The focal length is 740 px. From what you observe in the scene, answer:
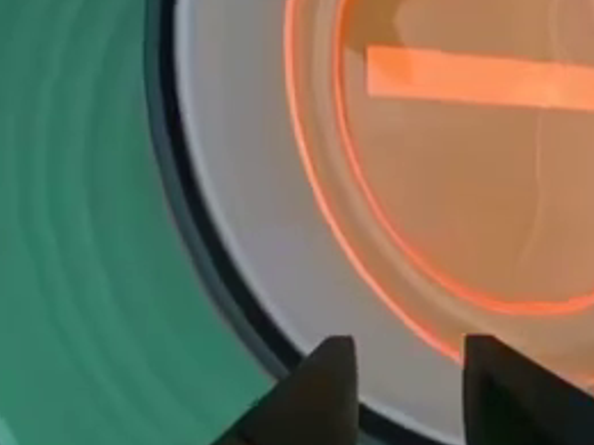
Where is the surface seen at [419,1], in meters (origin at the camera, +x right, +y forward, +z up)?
(0.031, 0.184, 0.055)

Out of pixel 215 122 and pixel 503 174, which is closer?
pixel 215 122

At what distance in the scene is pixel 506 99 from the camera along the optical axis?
0.630 ft

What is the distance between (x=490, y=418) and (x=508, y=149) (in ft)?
0.38

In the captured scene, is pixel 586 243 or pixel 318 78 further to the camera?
pixel 586 243

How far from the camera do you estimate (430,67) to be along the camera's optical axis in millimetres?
185

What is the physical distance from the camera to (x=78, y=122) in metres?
0.18

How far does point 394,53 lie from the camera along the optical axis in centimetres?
18.1

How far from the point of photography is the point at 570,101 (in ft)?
0.65

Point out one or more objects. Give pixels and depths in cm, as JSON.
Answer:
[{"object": "grey-white plate", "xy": [243, 122], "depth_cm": 15.5}, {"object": "translucent orange plate", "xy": [538, 96], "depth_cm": 19.6}]

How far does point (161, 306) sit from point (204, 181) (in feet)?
0.16

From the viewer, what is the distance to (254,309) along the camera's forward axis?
14.9 centimetres

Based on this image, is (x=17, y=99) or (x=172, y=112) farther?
(x=17, y=99)

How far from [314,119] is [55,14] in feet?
0.23

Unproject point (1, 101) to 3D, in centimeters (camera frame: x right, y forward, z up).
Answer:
(-6.6, 16.9, 2.7)

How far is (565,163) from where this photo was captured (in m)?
0.20

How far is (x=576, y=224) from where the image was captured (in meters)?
0.20

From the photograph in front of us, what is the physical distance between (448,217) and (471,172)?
1.4cm
